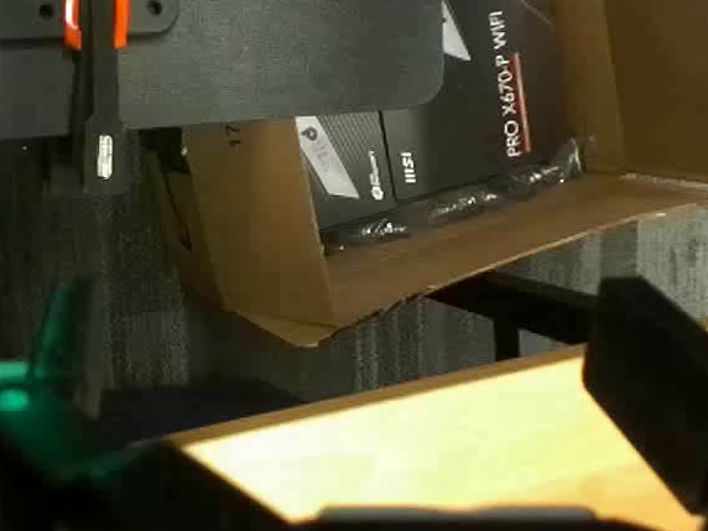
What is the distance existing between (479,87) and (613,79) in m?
0.14

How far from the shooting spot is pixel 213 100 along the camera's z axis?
44.3 cm

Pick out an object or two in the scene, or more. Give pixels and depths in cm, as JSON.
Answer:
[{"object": "cardboard box", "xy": [651, 20], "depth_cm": 99.3}]

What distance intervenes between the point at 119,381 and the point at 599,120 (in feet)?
2.35

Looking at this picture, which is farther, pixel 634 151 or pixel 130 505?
pixel 634 151

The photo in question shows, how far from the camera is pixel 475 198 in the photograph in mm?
1046

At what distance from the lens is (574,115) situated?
3.579 ft

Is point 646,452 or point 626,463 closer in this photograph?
point 646,452

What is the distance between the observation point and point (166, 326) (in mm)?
1295

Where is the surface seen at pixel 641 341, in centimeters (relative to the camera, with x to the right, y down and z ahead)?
(4.4, 1.2, 15.4)

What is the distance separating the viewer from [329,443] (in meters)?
0.51

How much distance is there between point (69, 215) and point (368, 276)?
520 millimetres

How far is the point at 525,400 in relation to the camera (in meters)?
0.56

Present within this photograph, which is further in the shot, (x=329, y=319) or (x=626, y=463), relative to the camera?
(x=329, y=319)

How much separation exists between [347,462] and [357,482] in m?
0.01

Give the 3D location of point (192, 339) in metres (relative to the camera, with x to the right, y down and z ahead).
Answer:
(-0.236, 0.109, 1.314)

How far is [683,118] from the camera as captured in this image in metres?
1.01

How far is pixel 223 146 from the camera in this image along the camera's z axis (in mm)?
849
